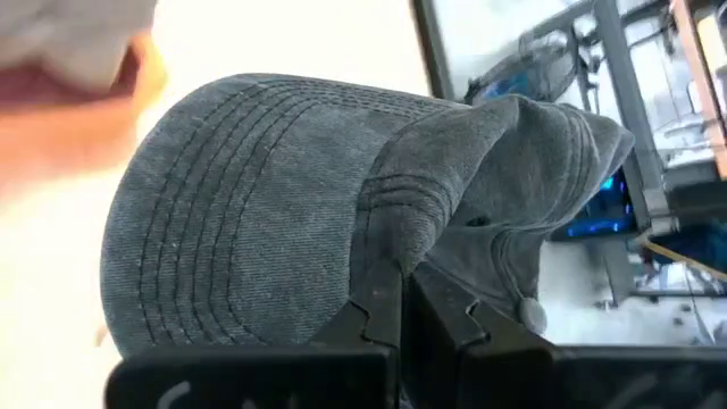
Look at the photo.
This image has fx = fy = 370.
Question: The point at x=470, y=328 vs the point at x=642, y=343: is the first one nearer the camera? Return JSON.
Answer: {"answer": true}

Question: Camera-to-point at x=591, y=324 range? (in cm) Return JSON.
Answer: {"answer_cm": 246.8}

Question: How far into the scene is the point at x=95, y=264, counting from the camera? (in cm) Return JSON.
Answer: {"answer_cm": 21.4}

Question: Where along the depth axis is the point at x=210, y=247, counting from the camera? (in cm) Return JSON.
Answer: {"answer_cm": 12.2}

Question: Of the point at x=324, y=39 and the point at x=641, y=319, which one is farther from the camera? Return JSON.
Answer: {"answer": "point at x=641, y=319"}

